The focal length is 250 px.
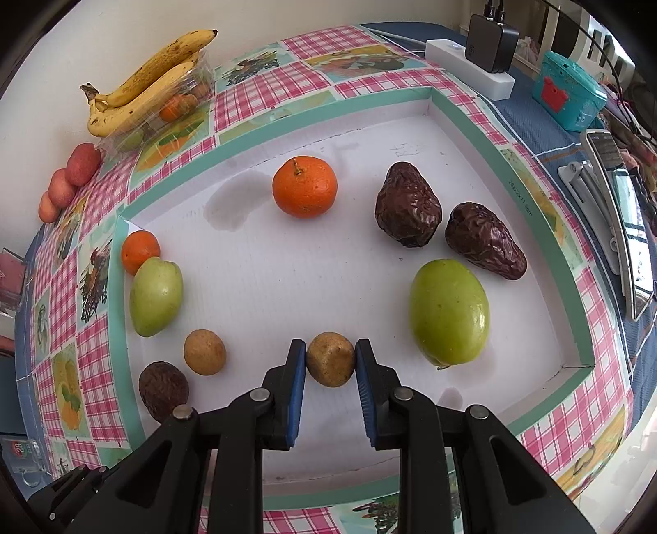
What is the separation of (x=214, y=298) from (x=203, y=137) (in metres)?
0.170

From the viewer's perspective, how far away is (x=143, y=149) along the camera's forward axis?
0.233 meters

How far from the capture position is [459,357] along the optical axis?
9.1cm

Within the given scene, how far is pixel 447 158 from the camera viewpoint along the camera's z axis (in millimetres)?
154

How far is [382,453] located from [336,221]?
0.139 metres

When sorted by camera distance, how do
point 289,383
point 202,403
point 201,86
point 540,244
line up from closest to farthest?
point 289,383 < point 540,244 < point 202,403 < point 201,86

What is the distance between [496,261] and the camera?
11.0 cm

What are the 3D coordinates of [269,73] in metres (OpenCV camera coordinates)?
(-0.075, -0.270, 0.237)

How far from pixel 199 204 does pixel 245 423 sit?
0.174 m

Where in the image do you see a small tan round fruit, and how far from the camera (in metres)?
[331,364], 0.108 metres

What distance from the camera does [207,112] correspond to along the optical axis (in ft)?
0.720

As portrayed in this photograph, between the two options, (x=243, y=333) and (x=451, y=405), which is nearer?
(x=451, y=405)

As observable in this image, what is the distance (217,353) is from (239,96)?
27.1 cm

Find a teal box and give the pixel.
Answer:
(569, 93)

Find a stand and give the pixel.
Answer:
(593, 205)

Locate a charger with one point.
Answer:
[474, 58]

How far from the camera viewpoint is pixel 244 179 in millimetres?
176

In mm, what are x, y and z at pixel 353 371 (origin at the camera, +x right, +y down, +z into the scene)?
(12, 42, 114)

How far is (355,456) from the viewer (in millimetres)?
113

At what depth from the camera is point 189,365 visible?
0.122 meters
